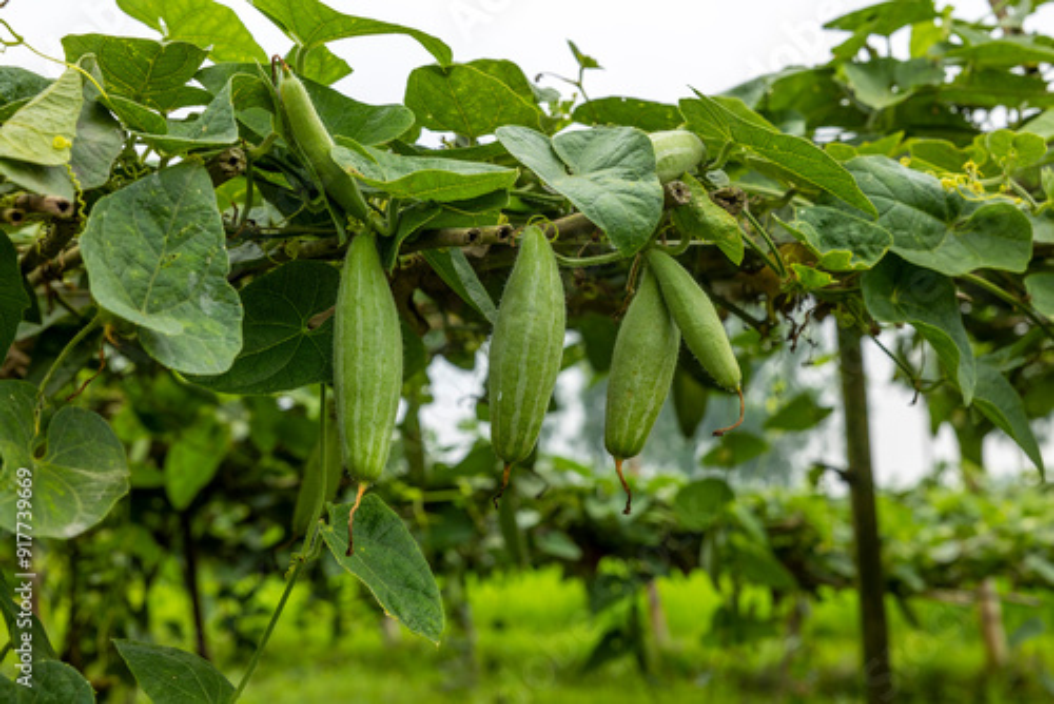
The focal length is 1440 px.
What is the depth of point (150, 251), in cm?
52.6
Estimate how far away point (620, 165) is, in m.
0.560
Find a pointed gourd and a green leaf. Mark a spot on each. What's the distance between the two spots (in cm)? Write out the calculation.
Pointed gourd: at (525, 348), depth ~ 52.7 cm
Green leaf: at (167, 268), depth ~ 52.4 cm
Gap across the image ~ 13.4 cm
Depth gap = 52.7 - 52.4 = 0.3 cm
Total distance = sqrt(gap across the image**2 + depth gap**2) = sqrt(13.4**2 + 0.3**2) = 13.4 cm
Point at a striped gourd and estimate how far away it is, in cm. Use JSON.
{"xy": [367, 361], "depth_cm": 52.2}
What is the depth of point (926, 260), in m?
0.665
